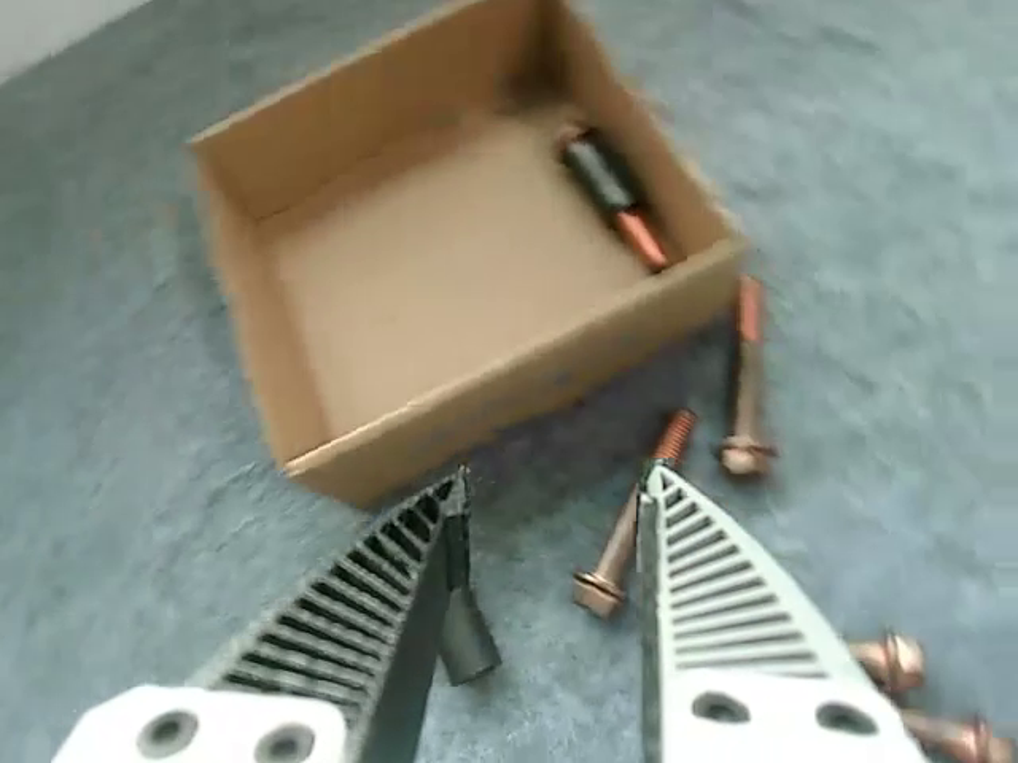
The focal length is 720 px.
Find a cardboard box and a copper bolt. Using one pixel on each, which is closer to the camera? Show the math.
Cardboard box: at (430, 290), depth ≈ 28.6 cm
Copper bolt: at (743, 453), depth ≈ 22.6 cm
Depths: 22.6 < 28.6
Answer: copper bolt
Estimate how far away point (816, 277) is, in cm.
25.5
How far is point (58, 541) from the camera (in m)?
0.288
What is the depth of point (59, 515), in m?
0.291
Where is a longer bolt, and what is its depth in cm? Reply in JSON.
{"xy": [893, 660], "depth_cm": 19.8}
